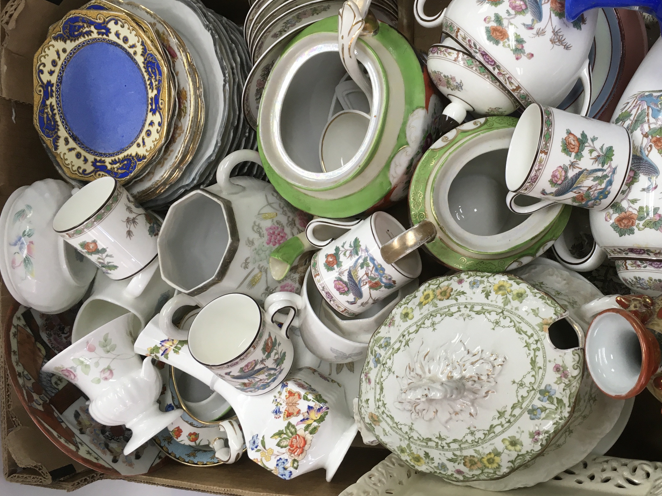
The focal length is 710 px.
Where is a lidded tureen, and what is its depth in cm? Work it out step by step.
Location: (470, 376)
Edge pixels: (361, 424), (580, 329)
Apparent size = sqrt((580 - 361)^2 + (424 - 329)^2) = 239 px
True size: about 17.2 cm
Depth = focal length * true size / apparent size = 710 * 17.2 / 239 = 51.1 cm
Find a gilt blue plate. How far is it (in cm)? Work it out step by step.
Location: (101, 95)
Edge pixels: (91, 11), (111, 176)
Apparent size = sqrt((111 - 91)^2 + (176 - 11)^2) = 166 px
True size: about 15.2 cm
Depth = focal length * true size / apparent size = 710 * 15.2 / 166 = 65.0 cm
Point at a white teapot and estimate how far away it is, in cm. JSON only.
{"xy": [518, 29], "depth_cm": 49.1}
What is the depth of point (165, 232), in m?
0.614
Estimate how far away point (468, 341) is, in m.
0.515
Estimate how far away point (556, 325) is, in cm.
51.6
